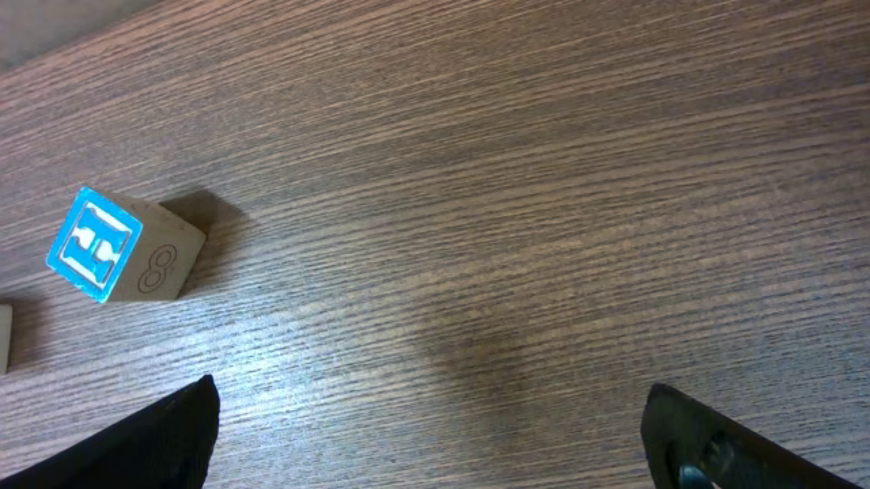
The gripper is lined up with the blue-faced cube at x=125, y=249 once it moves 0.10 metres to the left and 0.01 metres up.
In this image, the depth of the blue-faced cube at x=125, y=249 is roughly 0.14 metres.
